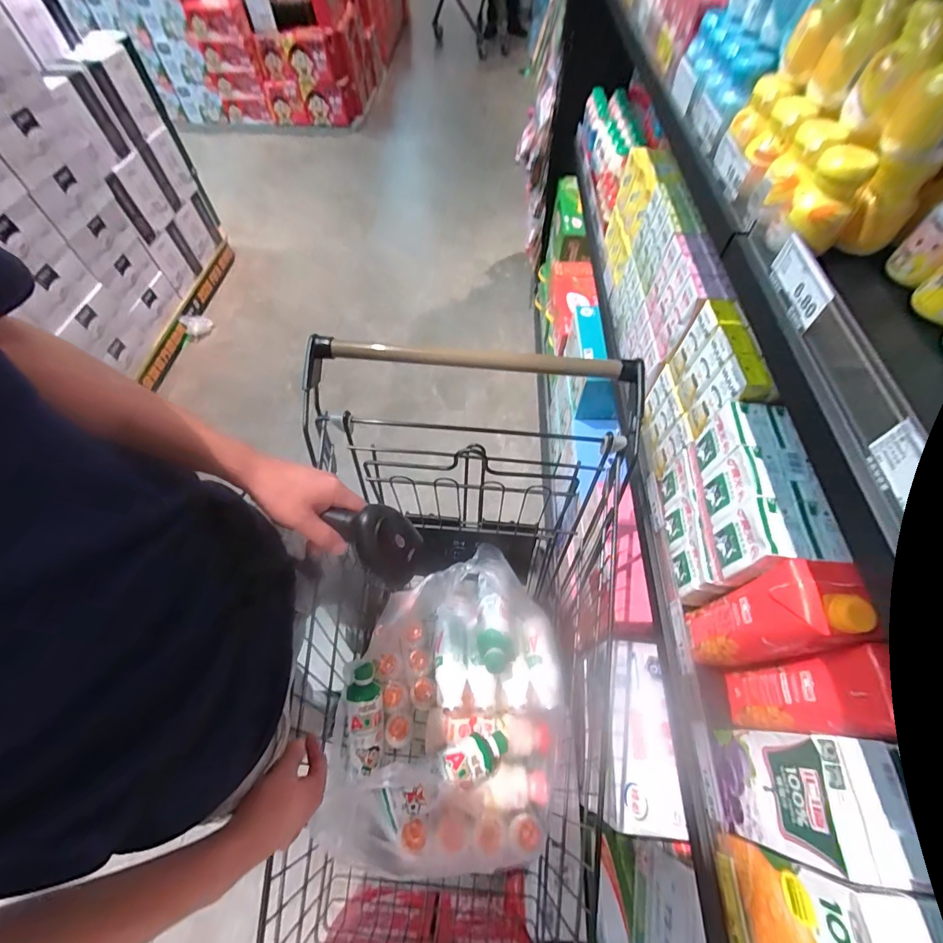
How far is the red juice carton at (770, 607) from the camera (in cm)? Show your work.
Opposite edges: (689, 640), (869, 595)
Physical size ~ 19.8 cm
Apparent size = sqrt((869 - 689)**2 + (640 - 595)**2) = 186 px
Focal length ~ 410 px
Depth = focal length * physical size / apparent size = 410 * 19.8 / 186 = 43.6 cm
